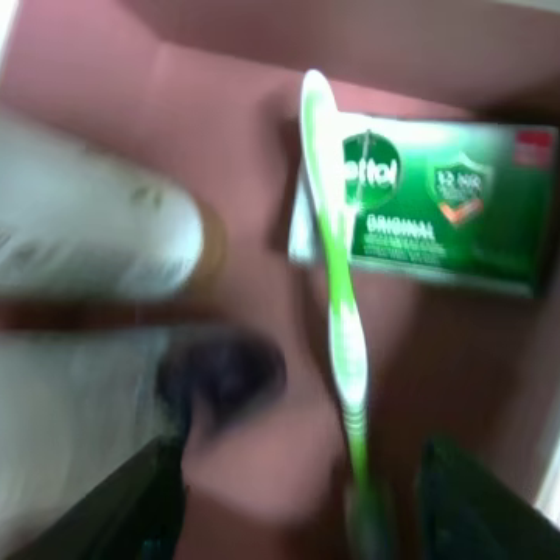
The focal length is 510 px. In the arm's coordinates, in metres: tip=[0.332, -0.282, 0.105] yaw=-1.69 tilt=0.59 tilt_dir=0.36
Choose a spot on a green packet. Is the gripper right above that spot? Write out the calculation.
Green packet: at (448, 179)
Going straight down, the gripper lands at: (365, 382)
Gap right in the image ≈ 0.031 m
Gap up in the image ≈ 0.073 m
Image right, in the arm's axes = (cos(yaw), sin(yaw)) = (cos(-1.69), sin(-1.69)) = (-0.119, -0.993)
Image up, in the arm's axes = (-sin(yaw), cos(yaw)) = (0.993, -0.119)
Move = gap right * image right + gap up * image up = 0.031 * (-0.119, -0.993) + 0.073 * (0.993, -0.119) = (0.069, -0.039) m
Target = tip + move = (0.332, -0.282) + (0.069, -0.039) = (0.401, -0.321) m
Length of the move = sqrt(0.069^2 + (-0.039)^2) = 0.079 m
Lined up (within 0.02 m)? 0.079 >= 0.02, so no
